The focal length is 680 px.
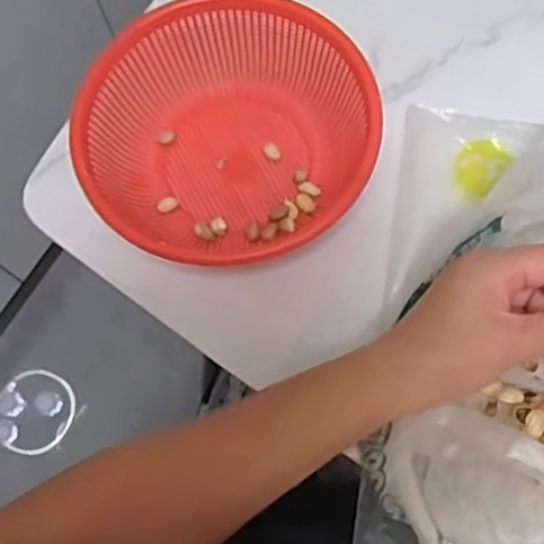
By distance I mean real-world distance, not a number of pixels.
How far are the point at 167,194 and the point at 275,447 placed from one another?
0.190 meters

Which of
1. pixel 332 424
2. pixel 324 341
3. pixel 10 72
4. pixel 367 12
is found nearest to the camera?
pixel 332 424

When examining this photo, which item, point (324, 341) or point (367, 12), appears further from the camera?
point (367, 12)

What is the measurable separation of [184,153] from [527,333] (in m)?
0.256

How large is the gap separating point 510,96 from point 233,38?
0.192 m

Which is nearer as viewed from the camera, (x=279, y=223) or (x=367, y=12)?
(x=279, y=223)

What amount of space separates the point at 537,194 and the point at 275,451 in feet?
0.649

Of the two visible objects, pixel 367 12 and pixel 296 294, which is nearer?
pixel 296 294

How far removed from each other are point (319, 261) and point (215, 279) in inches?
2.69

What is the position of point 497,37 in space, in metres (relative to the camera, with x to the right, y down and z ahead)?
(0.161, -0.167, 0.472)

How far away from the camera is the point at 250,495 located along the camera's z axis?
13.40 inches

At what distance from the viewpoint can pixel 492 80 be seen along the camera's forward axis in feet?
1.507

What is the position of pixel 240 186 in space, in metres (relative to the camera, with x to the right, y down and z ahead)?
(-0.020, -0.057, 0.451)

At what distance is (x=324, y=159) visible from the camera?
44.7cm

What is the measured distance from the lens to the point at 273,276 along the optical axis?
1.448 ft

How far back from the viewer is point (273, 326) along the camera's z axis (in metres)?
0.425

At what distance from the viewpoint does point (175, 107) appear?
46.8cm

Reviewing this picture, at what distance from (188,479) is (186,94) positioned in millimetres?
261

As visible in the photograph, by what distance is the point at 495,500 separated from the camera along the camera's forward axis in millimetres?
321

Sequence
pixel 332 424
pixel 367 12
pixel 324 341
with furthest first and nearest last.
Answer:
pixel 367 12
pixel 324 341
pixel 332 424

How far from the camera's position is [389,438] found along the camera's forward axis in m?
0.360

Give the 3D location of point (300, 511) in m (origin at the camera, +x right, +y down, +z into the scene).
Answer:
(0.018, 0.150, 0.422)

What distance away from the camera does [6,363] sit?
124.2cm
